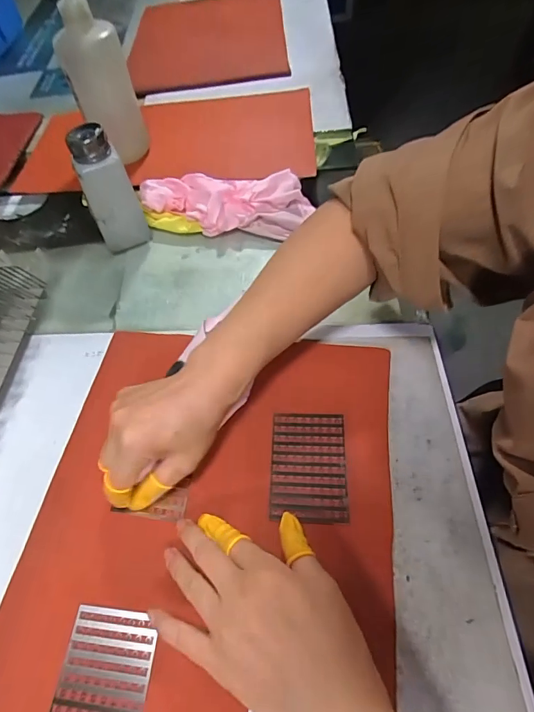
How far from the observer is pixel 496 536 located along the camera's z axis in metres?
0.313

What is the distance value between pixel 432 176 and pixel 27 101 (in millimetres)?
730

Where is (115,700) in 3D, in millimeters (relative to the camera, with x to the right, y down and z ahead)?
(-93, 209, 240)

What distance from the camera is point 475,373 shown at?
0.823 metres

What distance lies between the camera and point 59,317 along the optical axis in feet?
1.434

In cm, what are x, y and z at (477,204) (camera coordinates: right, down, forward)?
(11.9, -8.7, 24.9)

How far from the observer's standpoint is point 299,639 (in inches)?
7.91

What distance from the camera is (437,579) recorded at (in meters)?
0.278

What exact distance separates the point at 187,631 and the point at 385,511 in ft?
0.506

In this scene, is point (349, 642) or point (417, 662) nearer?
point (349, 642)

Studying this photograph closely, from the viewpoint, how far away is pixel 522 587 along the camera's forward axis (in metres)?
0.291

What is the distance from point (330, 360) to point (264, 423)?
86mm

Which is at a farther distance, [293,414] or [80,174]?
[80,174]

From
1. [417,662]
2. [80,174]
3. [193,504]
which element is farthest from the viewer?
[80,174]

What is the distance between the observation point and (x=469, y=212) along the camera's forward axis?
254 mm

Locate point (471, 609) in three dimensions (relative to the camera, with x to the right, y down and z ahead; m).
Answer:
(0.128, 0.161, 0.268)

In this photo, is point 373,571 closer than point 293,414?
Yes

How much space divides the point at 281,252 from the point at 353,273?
0.058m

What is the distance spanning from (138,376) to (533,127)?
328 millimetres

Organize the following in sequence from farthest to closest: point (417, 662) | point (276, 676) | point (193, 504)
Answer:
point (193, 504)
point (417, 662)
point (276, 676)

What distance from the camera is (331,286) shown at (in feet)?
1.063

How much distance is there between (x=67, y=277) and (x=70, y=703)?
0.407 meters

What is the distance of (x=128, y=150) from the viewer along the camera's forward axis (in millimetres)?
545
